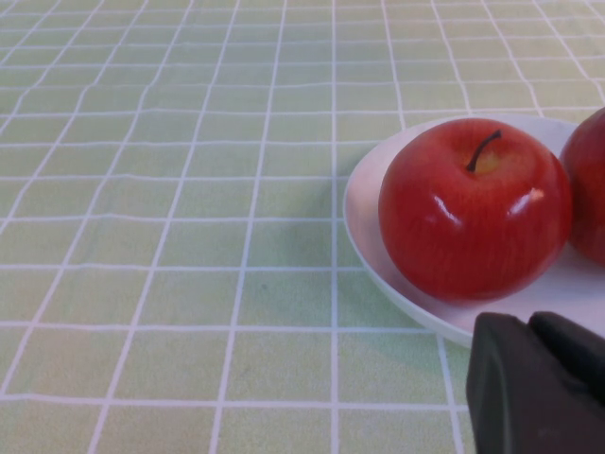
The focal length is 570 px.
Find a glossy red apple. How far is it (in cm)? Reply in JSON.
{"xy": [582, 155], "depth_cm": 25.3}
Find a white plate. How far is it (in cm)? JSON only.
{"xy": [570, 290], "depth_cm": 27.7}
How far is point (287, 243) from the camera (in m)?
0.313
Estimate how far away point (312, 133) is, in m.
0.396
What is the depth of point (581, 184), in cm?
25.2
